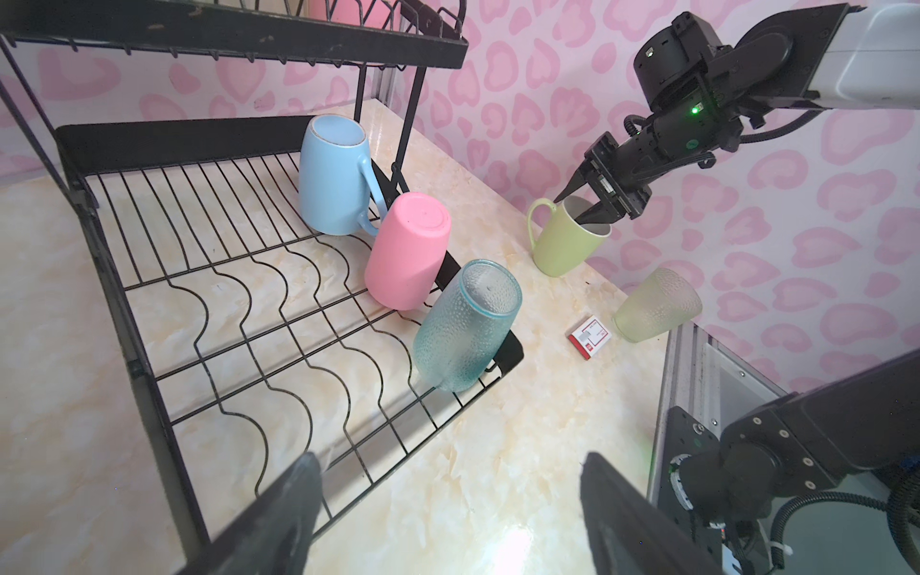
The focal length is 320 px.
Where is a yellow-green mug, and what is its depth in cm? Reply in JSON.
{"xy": [567, 242], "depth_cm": 47.3}
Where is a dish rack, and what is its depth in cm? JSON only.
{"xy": [270, 358], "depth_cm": 29.2}
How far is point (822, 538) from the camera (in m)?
0.392
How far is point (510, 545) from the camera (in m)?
0.290
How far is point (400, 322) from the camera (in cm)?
35.9
